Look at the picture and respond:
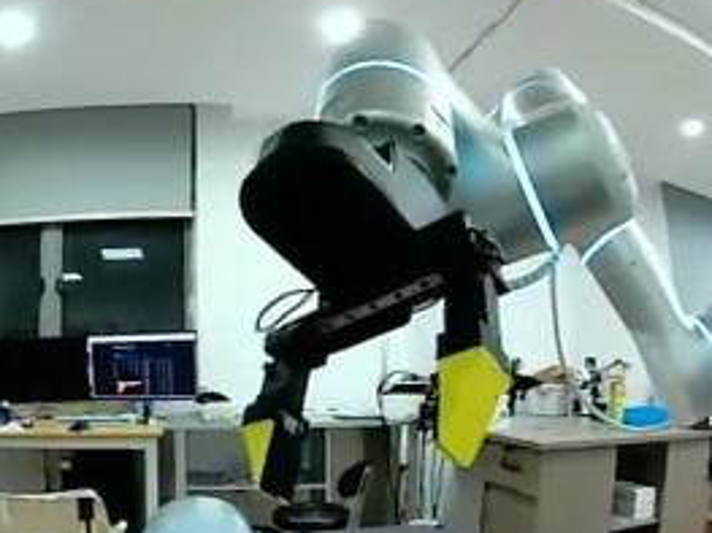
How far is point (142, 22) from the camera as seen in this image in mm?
2185

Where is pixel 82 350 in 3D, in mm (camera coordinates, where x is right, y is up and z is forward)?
(-1217, -351, 2323)

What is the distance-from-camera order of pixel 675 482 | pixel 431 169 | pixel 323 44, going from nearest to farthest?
pixel 431 169 < pixel 675 482 < pixel 323 44

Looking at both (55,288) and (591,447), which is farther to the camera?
(55,288)

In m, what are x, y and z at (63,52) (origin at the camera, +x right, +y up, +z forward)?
(-1.231, 1.057, 2.254)

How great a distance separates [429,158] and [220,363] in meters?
2.553

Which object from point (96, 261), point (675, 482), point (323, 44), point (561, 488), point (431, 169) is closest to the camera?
point (431, 169)

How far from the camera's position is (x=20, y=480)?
2.203 meters

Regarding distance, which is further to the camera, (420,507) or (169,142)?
(169,142)

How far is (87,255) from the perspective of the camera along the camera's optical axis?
275.6 centimetres

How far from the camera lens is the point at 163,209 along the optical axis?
2845mm

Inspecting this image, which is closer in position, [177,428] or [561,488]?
[561,488]

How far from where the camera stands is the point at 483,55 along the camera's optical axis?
103.89 inches

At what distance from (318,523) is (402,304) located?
185.9 centimetres

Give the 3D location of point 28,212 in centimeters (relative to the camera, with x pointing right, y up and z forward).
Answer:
(-166.9, 35.7, 263.8)

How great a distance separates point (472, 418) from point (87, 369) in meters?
2.477

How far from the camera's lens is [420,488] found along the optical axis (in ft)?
8.178

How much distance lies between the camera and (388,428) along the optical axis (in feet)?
8.371

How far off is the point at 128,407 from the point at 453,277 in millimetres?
2449

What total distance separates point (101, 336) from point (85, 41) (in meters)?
1.381

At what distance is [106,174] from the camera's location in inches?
110.17

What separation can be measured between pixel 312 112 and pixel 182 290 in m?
1.262

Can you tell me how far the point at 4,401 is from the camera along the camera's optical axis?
205.6 cm
